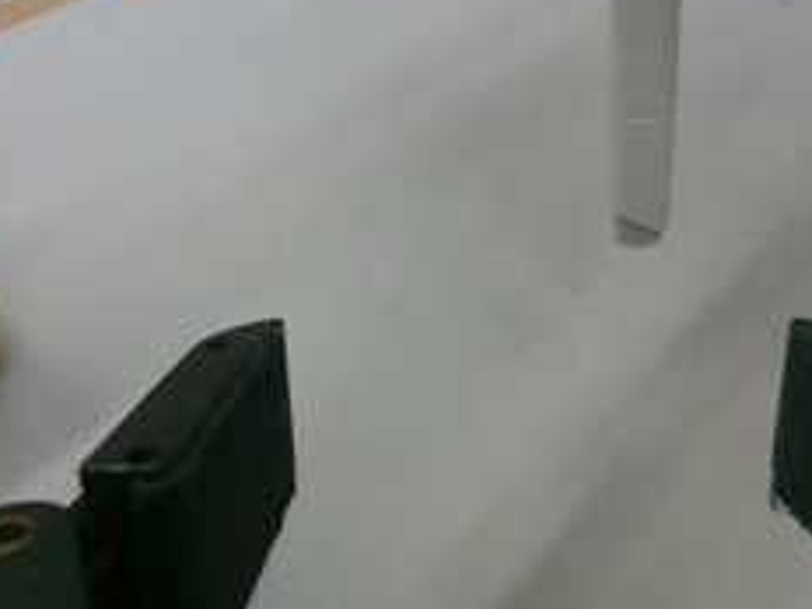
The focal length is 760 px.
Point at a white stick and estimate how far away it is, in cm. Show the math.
Position in the image: (635, 43)
Edges: (613, 68), (676, 70)
Span in pixels = √((676 - 613)² + (70 - 68)²) = 63 px
True span ≈ 1.1 cm
Depth = focal length · true span / span in pixels = 760 · 1.1 / 63 = 13.3 cm
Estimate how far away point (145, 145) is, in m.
0.277
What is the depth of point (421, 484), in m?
0.174
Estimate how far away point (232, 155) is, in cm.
26.8
